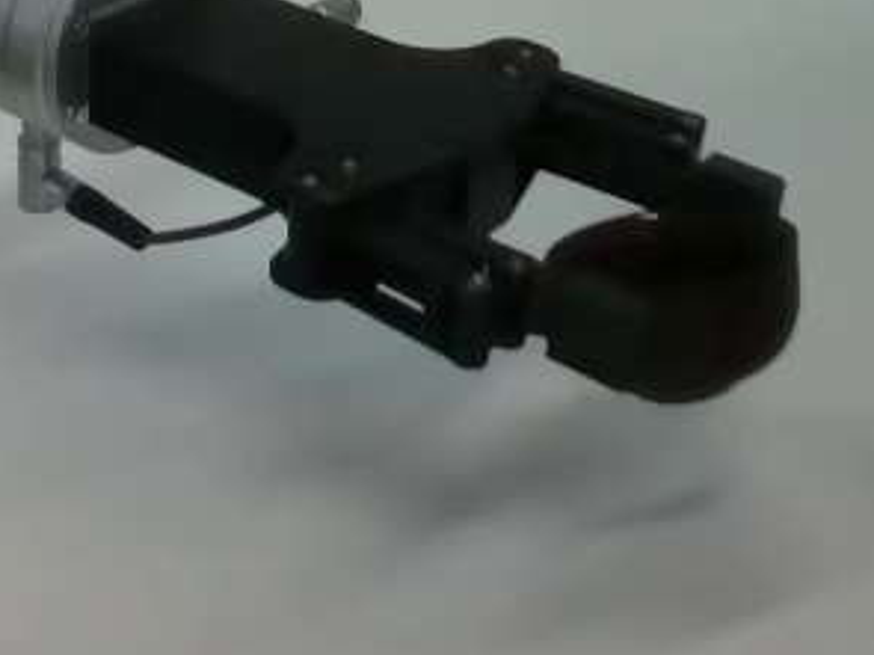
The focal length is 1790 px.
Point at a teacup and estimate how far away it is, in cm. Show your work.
Position in the image: (676, 294)
Endpoints: (531, 308), (798, 308)
Span in pixels = 798 − 531 = 267 px
Physical span ≈ 5.4 cm
Distance = focal length × physical span ÷ span in pixels = 1790 × 5.4 ÷ 267 = 36.2 cm
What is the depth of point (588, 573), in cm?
37.1
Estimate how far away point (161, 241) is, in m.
0.551
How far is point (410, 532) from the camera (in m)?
0.390
